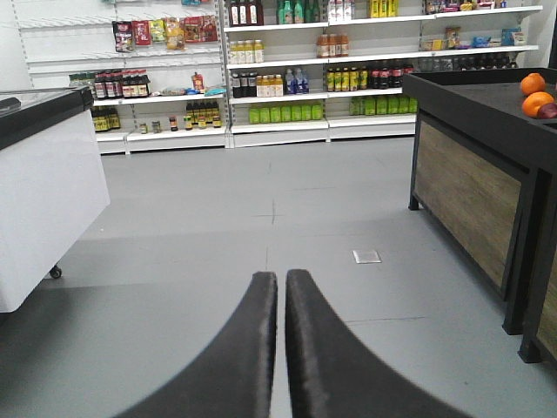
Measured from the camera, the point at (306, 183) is 3.0 m away.
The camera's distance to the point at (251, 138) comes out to 3.9 m.
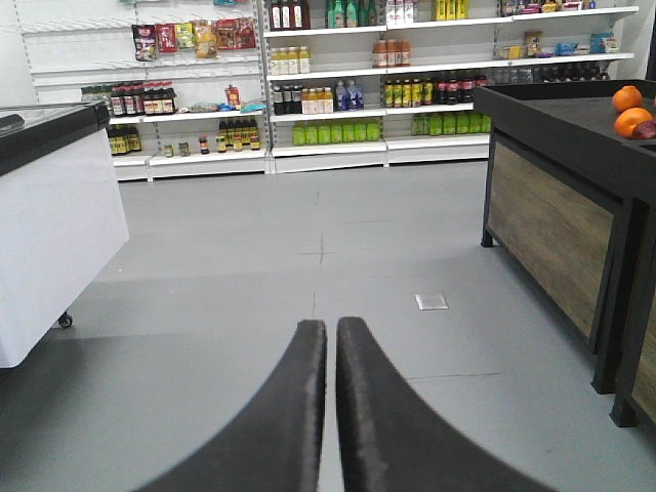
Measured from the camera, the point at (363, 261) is 2.4 m away.
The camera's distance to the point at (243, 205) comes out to 3.3 m.
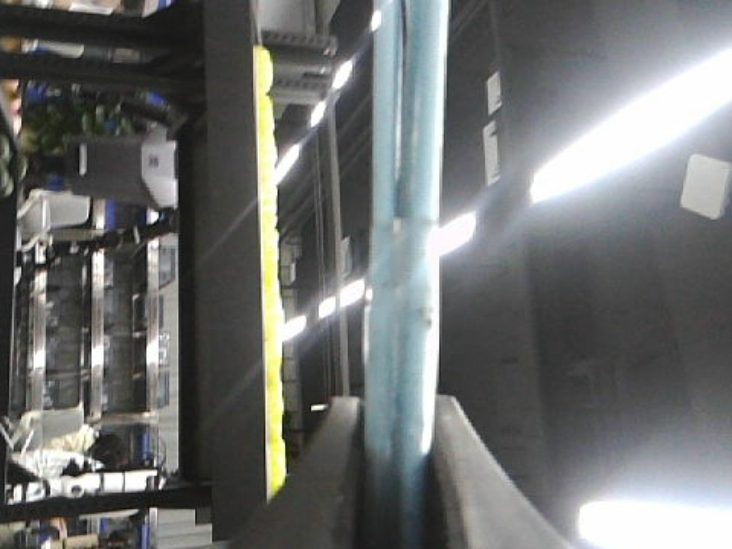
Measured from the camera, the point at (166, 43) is 2.0 m away.
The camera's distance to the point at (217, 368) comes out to 1.5 m.
